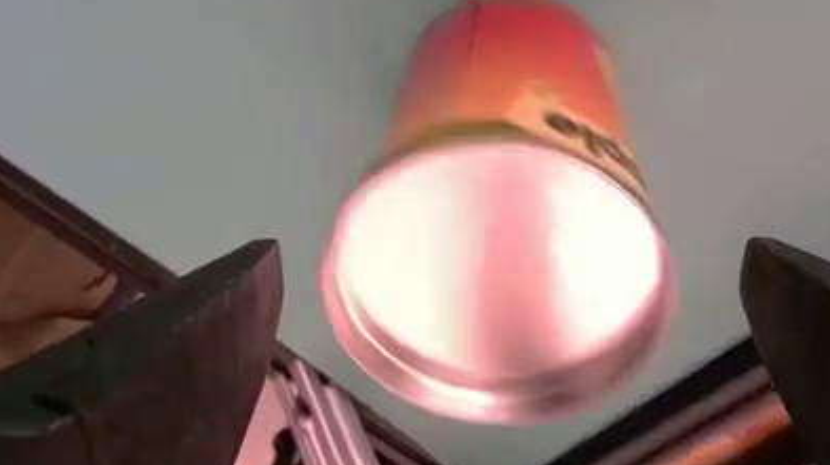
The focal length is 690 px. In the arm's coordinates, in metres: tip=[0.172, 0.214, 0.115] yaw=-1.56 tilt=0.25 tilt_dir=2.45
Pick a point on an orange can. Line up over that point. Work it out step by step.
Orange can: pixel (510, 207)
Where the gripper would land: (542, 187)
Error right in the picture ≈ -0.006 m
Error up in the picture ≈ -0.005 m
Picture right, in the arm's axes = (cos(yaw), sin(yaw)) = (cos(-1.56), sin(-1.56)) = (0.011, -1.000)
Picture up, in the arm's axes = (-sin(yaw), cos(yaw)) = (1.000, 0.011)
Move = error right × picture right + error up × picture up = -0.006 × (0.011, -1.000) + (-0.005) × (1.000, 0.011) = (-0.005, 0.006) m
New position = tip + move = (0.172, 0.214) + (-0.005, 0.006) = (0.167, 0.220) m
Distance to move = √((-0.005)² + 0.006²) = 0.008 m
Lined up already (within 0.02 m)? 0.008 < 0.02, so yes
